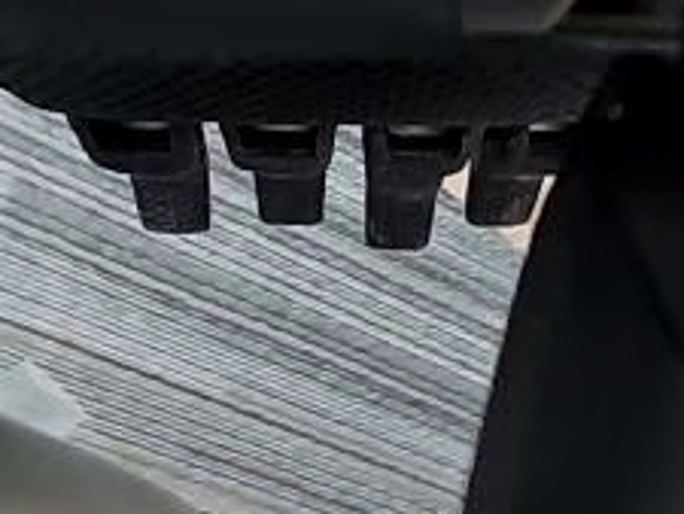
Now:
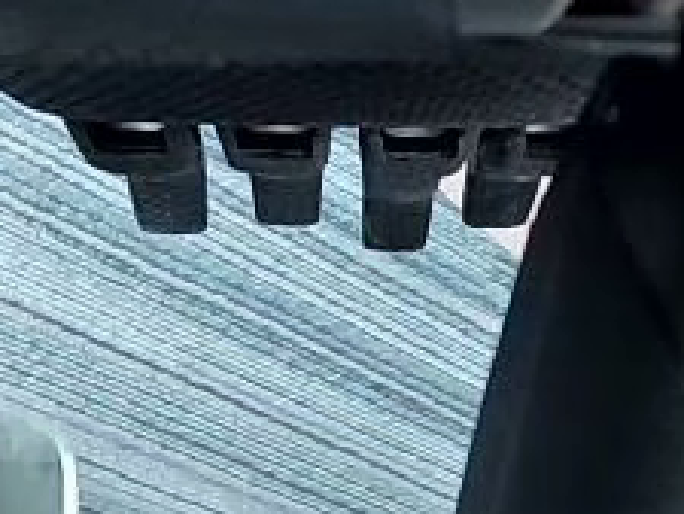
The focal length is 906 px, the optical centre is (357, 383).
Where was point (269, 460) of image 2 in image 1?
[316, 481]
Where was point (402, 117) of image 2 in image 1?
on the gripper
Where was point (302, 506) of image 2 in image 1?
out of view
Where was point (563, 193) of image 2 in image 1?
on the gripper
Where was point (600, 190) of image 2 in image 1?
on the gripper
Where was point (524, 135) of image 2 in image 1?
on the gripper
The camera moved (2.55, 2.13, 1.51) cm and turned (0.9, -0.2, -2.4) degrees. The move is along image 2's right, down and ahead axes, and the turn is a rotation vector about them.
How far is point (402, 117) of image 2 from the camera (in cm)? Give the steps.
In image 1: it moves with the camera, so can't triangulate
Estimated depth ≈ 8.2 cm
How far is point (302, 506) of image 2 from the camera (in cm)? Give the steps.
In image 1: out of view, so can't triangulate
Estimated depth ≈ 53.8 cm
